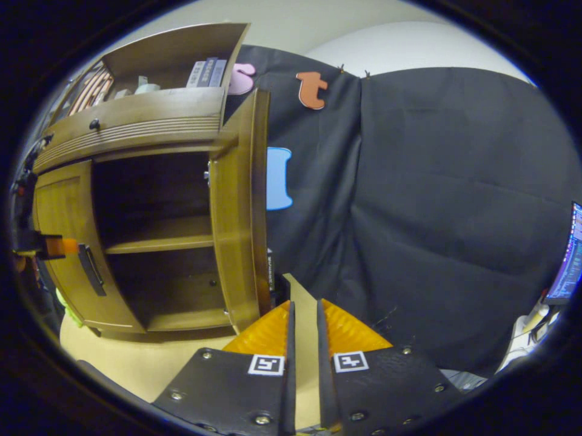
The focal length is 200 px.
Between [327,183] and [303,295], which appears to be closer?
[303,295]

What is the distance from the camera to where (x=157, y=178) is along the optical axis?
0.569 meters

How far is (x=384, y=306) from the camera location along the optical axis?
2.708ft

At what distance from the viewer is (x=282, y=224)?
93.9 centimetres

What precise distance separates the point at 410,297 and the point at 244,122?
0.952 meters

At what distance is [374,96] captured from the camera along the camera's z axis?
2.695 feet

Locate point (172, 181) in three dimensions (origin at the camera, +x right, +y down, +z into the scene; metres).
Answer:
(-0.426, -0.151, 0.597)

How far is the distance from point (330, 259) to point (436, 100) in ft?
3.703

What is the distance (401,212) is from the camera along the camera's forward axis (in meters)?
0.772

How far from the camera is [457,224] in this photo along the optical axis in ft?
1.780

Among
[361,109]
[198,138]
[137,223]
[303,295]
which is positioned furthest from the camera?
[361,109]

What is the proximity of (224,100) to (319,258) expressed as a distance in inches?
37.50

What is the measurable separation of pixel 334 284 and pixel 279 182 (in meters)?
0.774

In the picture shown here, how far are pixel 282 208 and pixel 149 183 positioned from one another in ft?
1.972

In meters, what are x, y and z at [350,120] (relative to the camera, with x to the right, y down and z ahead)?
(0.320, -0.609, 0.912)

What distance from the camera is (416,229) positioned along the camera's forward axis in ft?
2.321

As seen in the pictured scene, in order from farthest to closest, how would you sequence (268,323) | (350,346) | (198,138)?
(198,138)
(268,323)
(350,346)

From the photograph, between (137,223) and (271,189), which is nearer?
(137,223)

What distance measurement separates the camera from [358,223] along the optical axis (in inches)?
38.87

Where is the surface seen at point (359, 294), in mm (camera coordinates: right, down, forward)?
(390, 502, 997)

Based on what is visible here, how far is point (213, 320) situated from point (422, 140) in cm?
109.5

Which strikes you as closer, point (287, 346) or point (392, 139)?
point (287, 346)

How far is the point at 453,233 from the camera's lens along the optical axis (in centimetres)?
55.9
